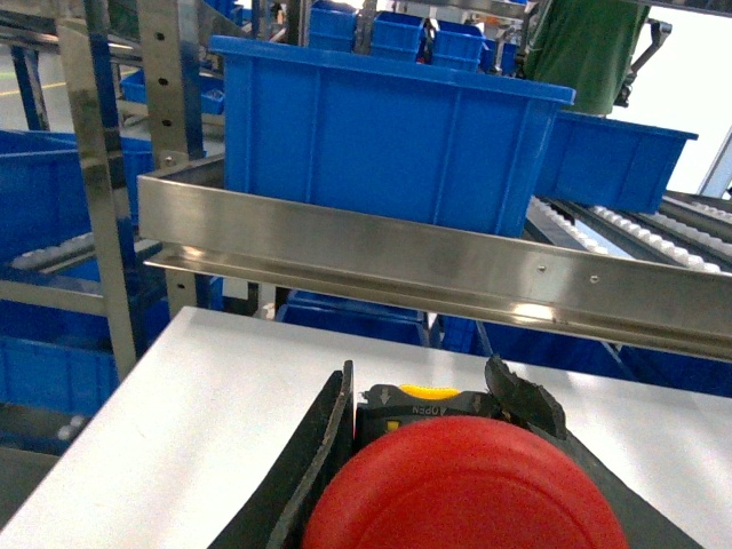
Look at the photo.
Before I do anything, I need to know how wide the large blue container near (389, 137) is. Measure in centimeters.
approx. 15 cm
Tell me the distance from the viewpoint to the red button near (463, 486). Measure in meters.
approx. 0.06 m
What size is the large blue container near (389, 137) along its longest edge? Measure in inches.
approx. 13 in
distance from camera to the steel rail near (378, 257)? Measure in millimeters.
approx. 496 mm
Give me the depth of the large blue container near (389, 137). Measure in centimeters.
approx. 46 cm
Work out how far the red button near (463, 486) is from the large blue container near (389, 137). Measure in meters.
approx. 0.44 m
